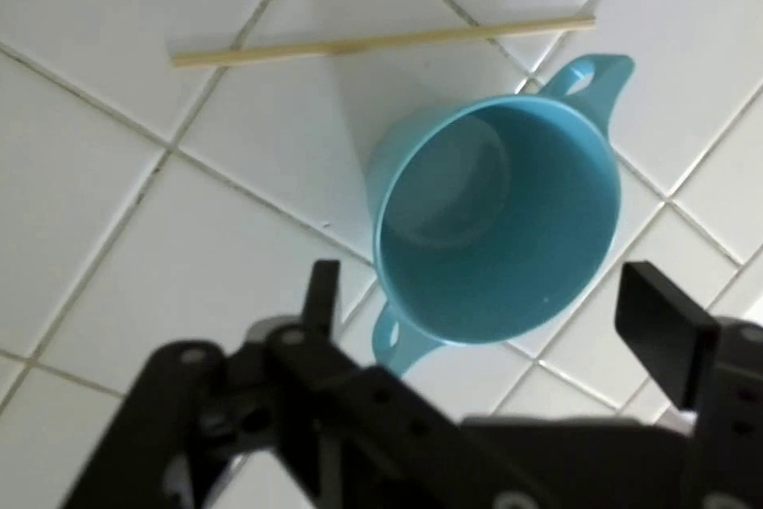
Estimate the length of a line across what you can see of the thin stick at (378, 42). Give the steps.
Real size: about 18.1 cm
Endpoints: (172, 62), (594, 23)
Apparent size = sqrt((594 - 172)^2 + (62 - 23)^2) = 424 px
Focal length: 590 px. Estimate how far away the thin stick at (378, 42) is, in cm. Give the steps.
Depth = focal length * real size / apparent size = 590 * 18.1 / 424 = 25.2 cm
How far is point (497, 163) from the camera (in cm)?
27.4
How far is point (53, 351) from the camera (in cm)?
25.2
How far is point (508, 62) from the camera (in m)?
0.260
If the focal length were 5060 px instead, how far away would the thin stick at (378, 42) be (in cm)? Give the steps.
Depth = focal length * real size / apparent size = 5060 * 18.1 / 424 = 216.0 cm
